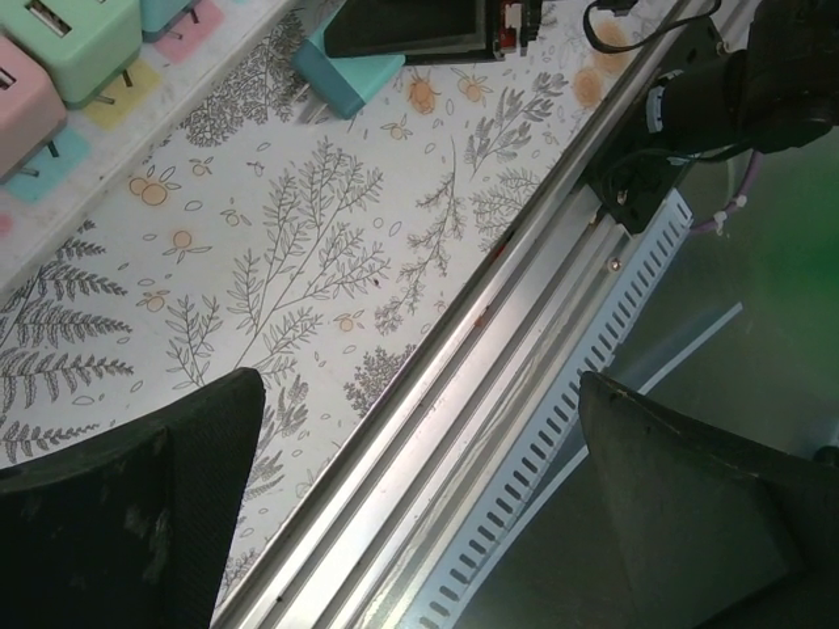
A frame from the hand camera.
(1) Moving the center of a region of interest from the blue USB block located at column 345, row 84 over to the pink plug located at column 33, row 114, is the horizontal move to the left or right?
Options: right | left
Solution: left
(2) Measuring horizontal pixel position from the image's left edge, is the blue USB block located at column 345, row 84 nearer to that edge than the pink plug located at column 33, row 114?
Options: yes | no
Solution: no
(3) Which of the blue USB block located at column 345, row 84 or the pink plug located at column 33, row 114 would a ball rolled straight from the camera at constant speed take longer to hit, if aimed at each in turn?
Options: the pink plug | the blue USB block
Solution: the blue USB block
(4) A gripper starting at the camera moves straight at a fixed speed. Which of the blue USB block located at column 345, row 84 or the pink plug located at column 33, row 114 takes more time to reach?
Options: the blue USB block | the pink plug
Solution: the blue USB block
